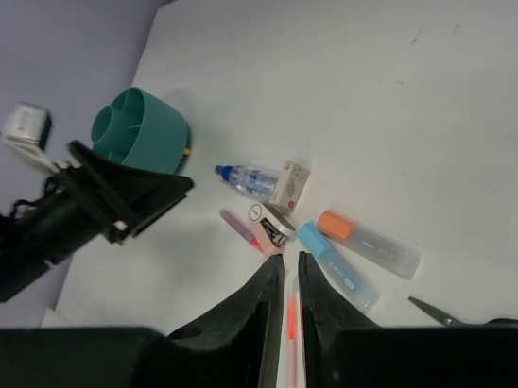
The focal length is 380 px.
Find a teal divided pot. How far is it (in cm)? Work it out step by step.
Position in the image: (139, 131)
Edges: (99, 111), (183, 153)
Apparent size = √((183 - 99)² + (153 - 111)²) = 94 px
Actual size ≈ 14.0 cm
Distance = focal length × actual size / apparent size = 380 × 14.0 / 94 = 56.6 cm
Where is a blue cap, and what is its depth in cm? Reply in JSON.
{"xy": [309, 235], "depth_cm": 40.5}
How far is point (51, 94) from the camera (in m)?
0.710
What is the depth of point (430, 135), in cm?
36.8
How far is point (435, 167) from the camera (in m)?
0.357
